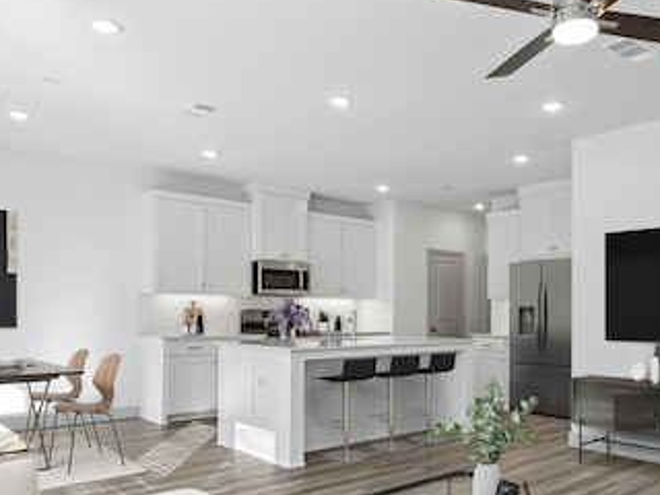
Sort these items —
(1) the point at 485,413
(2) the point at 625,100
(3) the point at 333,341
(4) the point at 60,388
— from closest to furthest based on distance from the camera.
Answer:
1. (1) the point at 485,413
2. (2) the point at 625,100
3. (3) the point at 333,341
4. (4) the point at 60,388

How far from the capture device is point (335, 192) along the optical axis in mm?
8533

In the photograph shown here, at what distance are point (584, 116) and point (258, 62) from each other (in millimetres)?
2619

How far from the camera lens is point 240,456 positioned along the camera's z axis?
5.20 m

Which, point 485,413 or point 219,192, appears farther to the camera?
point 219,192

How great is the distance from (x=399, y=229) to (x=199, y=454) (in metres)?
4.67

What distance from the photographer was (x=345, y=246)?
882cm

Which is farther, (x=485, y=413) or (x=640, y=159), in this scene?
(x=640, y=159)

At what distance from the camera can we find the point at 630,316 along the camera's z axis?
16.3 feet

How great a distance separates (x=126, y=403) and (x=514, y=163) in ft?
16.6

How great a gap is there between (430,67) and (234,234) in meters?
4.23

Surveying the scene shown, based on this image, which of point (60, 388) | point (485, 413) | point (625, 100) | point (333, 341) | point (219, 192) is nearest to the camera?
point (485, 413)

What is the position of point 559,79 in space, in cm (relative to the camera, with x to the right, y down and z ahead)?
(157, -113, 422)

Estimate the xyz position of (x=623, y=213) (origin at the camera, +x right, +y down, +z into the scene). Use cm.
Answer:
(252, -28, 515)

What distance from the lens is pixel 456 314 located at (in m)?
9.60

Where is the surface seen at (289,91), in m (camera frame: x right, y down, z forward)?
(-0.27, -1.11, 4.71)

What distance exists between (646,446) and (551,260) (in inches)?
108

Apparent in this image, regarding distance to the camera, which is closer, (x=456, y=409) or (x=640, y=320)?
(x=640, y=320)

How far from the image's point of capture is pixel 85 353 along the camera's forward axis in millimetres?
5766

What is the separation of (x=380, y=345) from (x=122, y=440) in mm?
2657

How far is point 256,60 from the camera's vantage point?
4.16 meters

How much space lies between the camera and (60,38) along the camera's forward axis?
3.94 meters

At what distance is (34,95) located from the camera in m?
5.01
